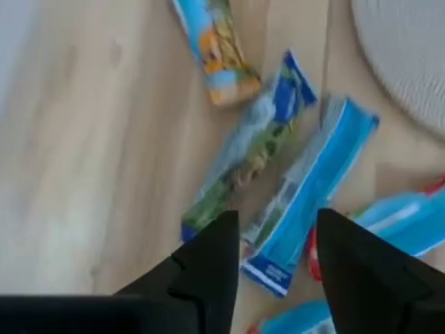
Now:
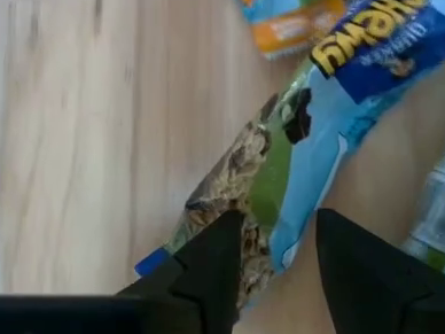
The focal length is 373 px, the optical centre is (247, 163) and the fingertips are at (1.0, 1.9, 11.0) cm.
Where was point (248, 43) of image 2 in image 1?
[206, 98]
